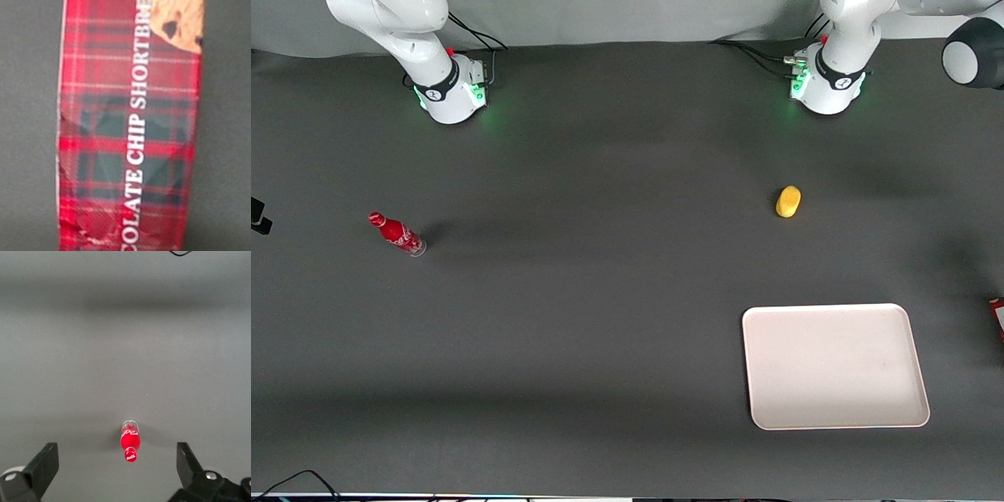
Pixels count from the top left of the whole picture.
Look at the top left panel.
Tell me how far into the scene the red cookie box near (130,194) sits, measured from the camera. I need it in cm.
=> 12.8
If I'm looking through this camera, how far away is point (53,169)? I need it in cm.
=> 19.8
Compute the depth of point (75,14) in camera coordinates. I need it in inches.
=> 5.2
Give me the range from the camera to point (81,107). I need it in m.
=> 0.130
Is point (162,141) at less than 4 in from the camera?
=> no
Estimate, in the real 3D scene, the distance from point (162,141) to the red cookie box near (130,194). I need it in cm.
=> 1.6
